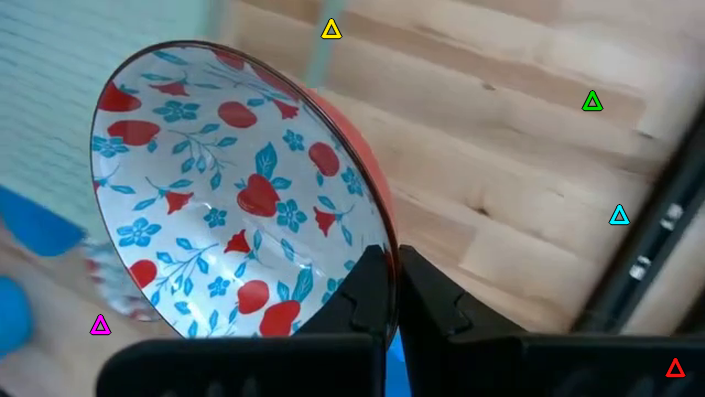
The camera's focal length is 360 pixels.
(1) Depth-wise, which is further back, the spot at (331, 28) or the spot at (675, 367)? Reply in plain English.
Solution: Of the spot at (331, 28) and the spot at (675, 367), the one farther from the camera is the spot at (331, 28).
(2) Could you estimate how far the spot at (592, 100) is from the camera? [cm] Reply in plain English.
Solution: The camera depth at the spot at (592, 100) is 23.6 cm.
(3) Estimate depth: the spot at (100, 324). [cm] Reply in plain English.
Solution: In this image, the depth of the spot at (100, 324) is roughly 42.4 cm.
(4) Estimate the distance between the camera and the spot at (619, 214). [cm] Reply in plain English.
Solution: The spot at (619, 214) appears at a camera distance of 23.9 cm.
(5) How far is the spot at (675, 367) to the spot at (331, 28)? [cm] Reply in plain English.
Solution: The spot at (675, 367) and the spot at (331, 28) are 29.6 cm apart.
